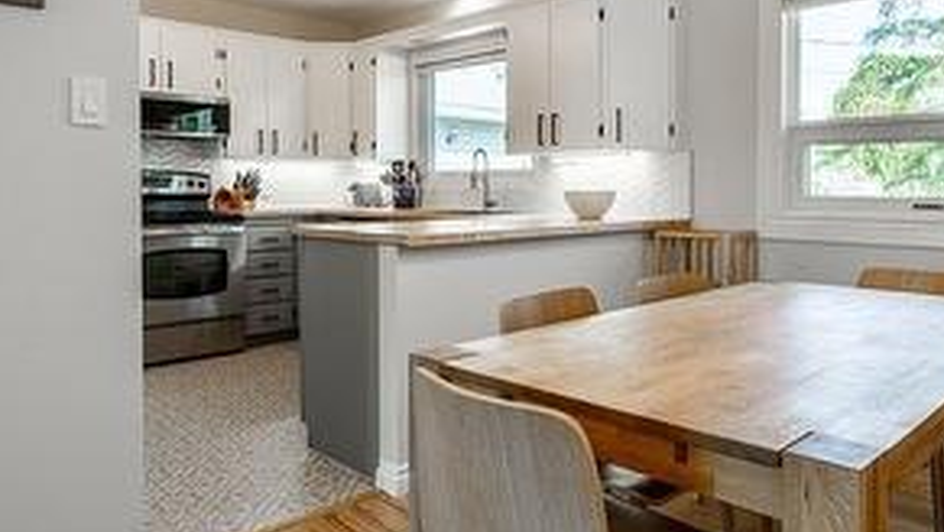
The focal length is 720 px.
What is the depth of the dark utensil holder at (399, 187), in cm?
530.3
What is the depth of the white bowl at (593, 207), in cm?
375.2
